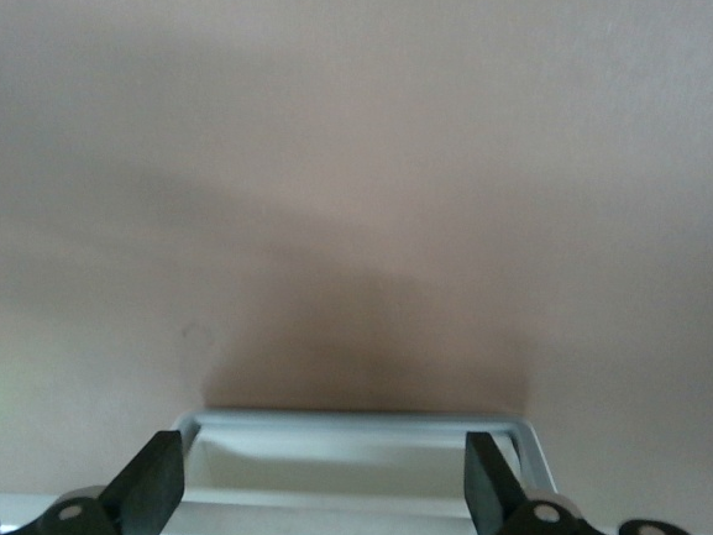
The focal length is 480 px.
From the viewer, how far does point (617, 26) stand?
0.263m

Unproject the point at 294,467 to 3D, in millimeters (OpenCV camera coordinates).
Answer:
(-51, 163, 385)

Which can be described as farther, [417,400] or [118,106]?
[417,400]

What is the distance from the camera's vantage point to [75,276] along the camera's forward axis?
366 mm

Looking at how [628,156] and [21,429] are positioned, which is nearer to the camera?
[628,156]

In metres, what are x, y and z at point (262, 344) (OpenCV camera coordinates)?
(-0.074, 0.060, 0.373)

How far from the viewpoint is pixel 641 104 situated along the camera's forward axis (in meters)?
0.277

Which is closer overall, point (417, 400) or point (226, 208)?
point (226, 208)

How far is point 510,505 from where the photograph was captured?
113mm

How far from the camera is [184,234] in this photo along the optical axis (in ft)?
1.121

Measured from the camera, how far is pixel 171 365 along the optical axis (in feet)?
1.283

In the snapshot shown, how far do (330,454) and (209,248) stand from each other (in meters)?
0.187

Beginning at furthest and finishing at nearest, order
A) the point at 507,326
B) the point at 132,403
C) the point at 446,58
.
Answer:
the point at 132,403
the point at 507,326
the point at 446,58

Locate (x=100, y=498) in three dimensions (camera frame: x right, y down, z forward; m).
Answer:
(-0.062, 0.056, 0.114)

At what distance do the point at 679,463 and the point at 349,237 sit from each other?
321 millimetres

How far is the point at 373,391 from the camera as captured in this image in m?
0.380

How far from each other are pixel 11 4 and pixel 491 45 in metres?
0.289

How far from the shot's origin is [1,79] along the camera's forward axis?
0.311 m

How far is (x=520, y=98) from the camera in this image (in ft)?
0.927

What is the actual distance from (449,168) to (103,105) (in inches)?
8.95

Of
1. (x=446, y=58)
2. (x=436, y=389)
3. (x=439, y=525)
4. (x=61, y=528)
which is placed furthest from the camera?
(x=436, y=389)

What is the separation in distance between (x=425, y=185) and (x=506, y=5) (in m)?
0.109

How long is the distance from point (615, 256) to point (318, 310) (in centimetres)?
20.7
